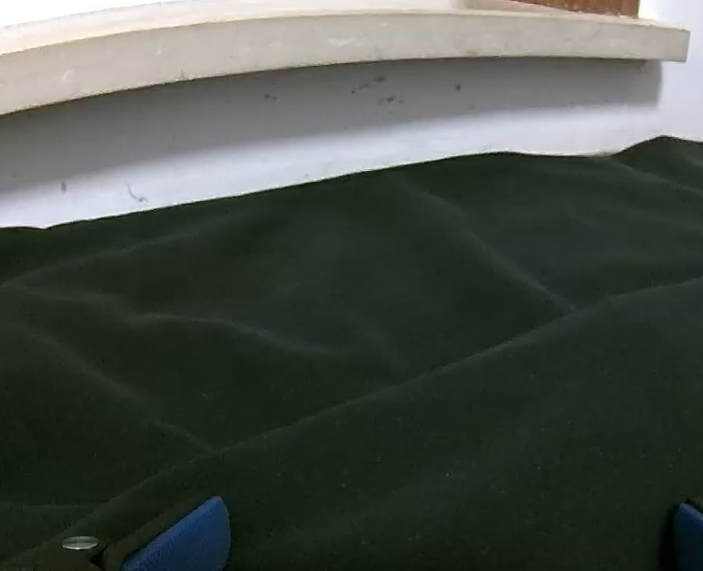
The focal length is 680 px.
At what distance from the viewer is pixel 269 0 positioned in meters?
0.38

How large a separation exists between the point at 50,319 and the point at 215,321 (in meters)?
0.06

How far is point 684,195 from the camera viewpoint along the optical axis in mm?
397

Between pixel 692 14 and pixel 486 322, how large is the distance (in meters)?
0.43

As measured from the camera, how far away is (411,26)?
1.123ft

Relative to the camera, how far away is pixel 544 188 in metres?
0.39

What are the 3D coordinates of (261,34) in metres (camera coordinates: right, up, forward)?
(-0.044, 0.117, 0.304)

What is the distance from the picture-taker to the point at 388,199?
1.188ft

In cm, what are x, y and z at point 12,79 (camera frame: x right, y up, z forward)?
(-14.5, 8.7, 25.4)

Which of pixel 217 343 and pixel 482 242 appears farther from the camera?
pixel 482 242

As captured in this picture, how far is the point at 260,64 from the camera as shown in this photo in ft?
1.02

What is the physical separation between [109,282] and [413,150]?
0.749 feet

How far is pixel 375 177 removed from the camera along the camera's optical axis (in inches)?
15.27

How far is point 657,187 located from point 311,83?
0.23 meters

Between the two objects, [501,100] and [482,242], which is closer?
[482,242]

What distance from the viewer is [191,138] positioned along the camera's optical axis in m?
0.35

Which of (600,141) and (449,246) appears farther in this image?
(600,141)

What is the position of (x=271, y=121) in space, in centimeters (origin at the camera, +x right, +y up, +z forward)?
(-4.5, 9.1, 37.3)

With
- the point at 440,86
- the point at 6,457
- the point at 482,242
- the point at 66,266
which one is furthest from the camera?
the point at 440,86

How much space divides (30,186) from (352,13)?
18.0 centimetres

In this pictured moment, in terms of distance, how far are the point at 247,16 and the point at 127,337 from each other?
16.3cm

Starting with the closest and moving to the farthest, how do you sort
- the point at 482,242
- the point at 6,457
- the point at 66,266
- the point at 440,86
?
the point at 6,457 → the point at 66,266 → the point at 482,242 → the point at 440,86

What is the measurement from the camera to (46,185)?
31.9 cm
